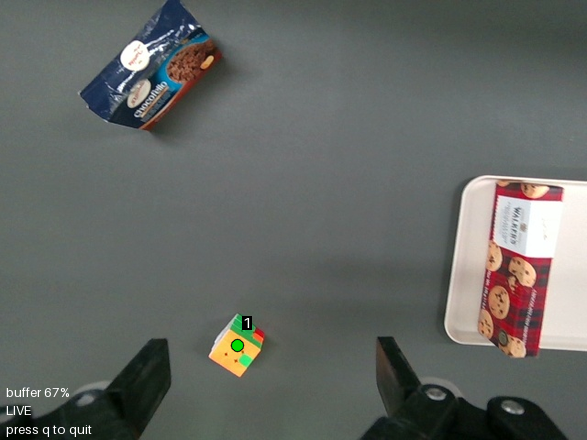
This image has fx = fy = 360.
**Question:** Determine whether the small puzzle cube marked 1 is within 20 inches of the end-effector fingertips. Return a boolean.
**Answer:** true

